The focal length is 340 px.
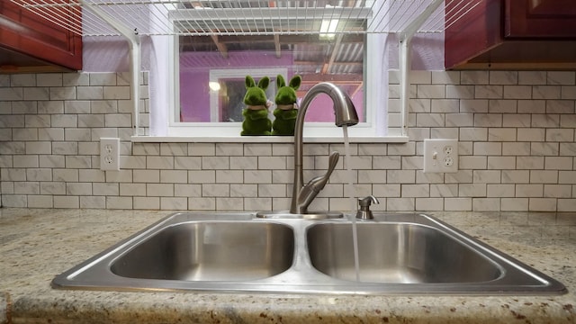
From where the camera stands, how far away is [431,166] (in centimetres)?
109

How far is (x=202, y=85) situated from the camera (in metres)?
1.29

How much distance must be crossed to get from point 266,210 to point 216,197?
0.56 ft

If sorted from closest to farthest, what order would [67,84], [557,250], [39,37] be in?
[557,250], [39,37], [67,84]

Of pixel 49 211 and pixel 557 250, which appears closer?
pixel 557 250

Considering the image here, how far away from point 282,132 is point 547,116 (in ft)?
2.77

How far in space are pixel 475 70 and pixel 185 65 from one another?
101cm

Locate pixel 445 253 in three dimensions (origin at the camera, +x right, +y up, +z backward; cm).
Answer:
(38, -22, -84)

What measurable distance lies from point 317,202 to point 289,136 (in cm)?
23

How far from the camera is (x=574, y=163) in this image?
43.0 inches

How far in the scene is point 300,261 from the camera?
66 cm

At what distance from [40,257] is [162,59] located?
783mm

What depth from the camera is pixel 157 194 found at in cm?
113

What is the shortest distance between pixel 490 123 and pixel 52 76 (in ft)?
4.73

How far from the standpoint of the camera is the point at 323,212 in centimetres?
106

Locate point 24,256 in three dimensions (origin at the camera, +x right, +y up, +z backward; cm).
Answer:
(-51, -18, -66)

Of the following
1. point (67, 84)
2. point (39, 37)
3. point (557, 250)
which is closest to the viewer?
point (557, 250)

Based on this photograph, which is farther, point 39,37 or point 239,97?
point 239,97

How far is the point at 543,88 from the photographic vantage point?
3.54ft

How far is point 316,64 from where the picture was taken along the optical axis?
1.28 meters

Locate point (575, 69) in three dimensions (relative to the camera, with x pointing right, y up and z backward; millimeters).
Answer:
(898, 288, -1068)

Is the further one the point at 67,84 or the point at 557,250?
the point at 67,84

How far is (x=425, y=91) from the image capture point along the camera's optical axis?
1096 mm
